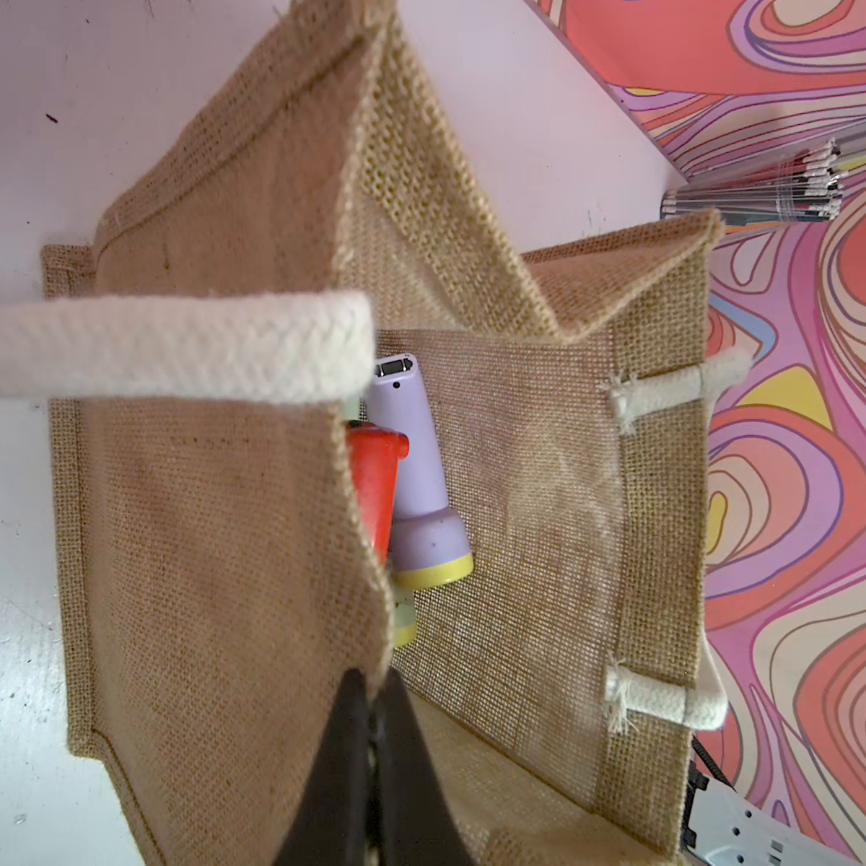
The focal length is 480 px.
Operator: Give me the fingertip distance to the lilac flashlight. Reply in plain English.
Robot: Distance from the fingertips to the lilac flashlight: 17.4 cm.
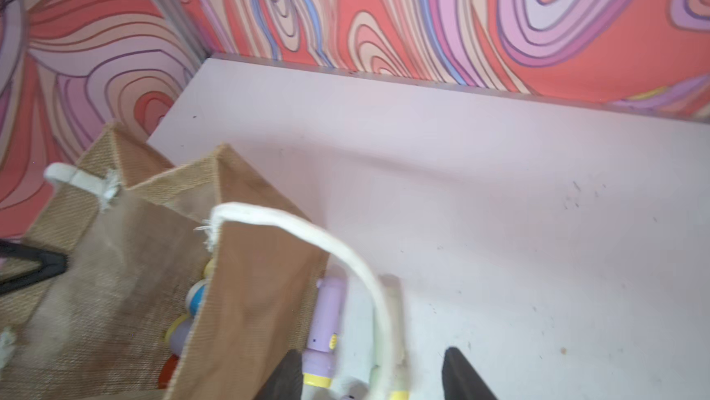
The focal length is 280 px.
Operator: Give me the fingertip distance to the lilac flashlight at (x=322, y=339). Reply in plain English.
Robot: Distance from the fingertips to the lilac flashlight at (x=322, y=339): 27.2 cm.
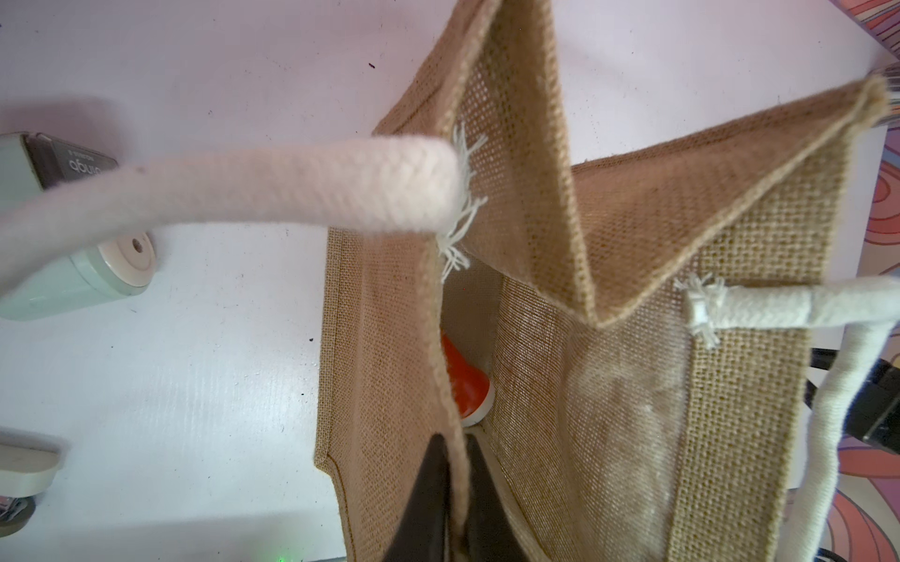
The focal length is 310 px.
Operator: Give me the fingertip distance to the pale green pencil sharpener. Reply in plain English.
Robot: Distance from the fingertips to the pale green pencil sharpener: 21.1 cm.
